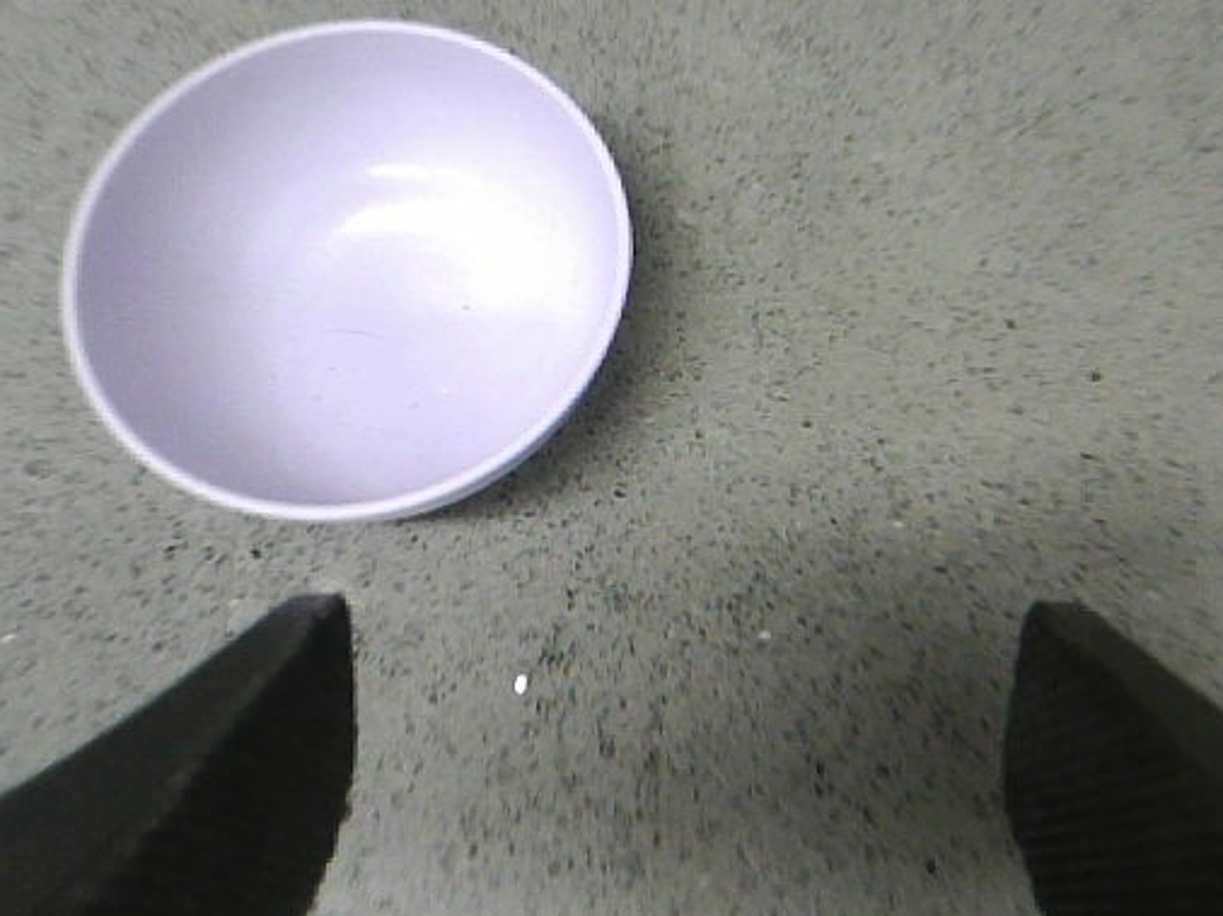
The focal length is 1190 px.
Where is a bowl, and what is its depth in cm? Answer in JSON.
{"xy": [346, 254], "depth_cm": 33.9}
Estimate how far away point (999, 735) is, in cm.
30.2
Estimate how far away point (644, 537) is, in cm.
32.1
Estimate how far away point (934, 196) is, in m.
0.362
